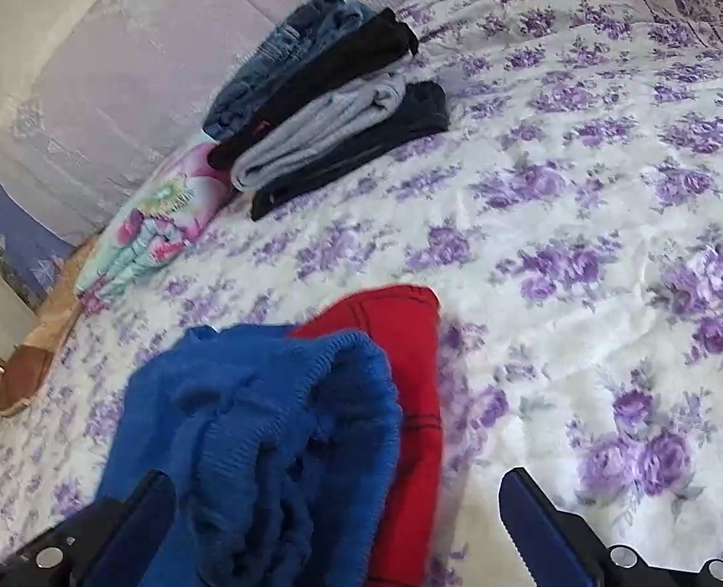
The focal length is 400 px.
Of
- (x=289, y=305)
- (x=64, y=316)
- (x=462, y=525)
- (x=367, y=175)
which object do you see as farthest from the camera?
(x=64, y=316)

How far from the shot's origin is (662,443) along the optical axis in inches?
3.96

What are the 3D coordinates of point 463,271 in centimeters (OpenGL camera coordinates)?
(5.6, 1.3, -21.5)

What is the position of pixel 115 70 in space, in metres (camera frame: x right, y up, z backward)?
(-0.583, 0.586, -0.742)

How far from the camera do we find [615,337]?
141mm

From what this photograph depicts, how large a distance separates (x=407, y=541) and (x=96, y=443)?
339 mm

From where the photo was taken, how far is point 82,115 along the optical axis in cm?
81.5

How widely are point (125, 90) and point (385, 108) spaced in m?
0.771

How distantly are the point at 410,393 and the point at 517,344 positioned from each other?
5.7 cm

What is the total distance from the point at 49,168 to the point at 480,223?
1.273 m

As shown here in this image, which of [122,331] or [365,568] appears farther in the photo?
[122,331]

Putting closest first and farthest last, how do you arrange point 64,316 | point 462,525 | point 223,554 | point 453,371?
point 223,554, point 462,525, point 453,371, point 64,316

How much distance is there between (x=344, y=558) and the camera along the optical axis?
101mm

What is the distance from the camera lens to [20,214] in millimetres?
1147

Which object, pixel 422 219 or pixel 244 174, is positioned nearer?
pixel 422 219

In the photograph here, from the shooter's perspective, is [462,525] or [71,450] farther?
[71,450]

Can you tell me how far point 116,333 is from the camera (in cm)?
50.5

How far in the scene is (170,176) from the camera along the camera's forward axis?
0.594m

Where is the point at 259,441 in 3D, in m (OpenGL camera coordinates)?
(-0.031, -0.045, -0.113)

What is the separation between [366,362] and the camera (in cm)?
13.4

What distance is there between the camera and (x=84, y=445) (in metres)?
0.302

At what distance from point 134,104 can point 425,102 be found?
782 mm

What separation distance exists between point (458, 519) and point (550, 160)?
253 millimetres
